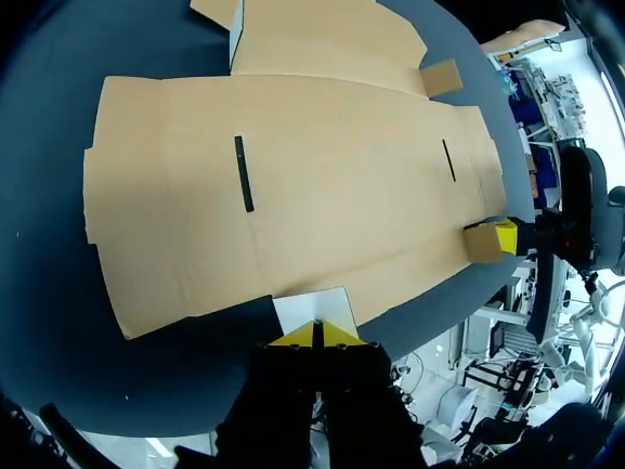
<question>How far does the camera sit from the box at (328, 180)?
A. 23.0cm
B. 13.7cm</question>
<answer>B.</answer>
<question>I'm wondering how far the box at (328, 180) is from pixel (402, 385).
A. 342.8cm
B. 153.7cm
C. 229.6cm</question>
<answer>B.</answer>
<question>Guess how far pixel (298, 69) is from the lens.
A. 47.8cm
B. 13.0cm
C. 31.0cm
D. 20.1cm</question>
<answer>B.</answer>
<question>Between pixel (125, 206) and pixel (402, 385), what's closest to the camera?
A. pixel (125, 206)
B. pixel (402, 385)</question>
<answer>A.</answer>
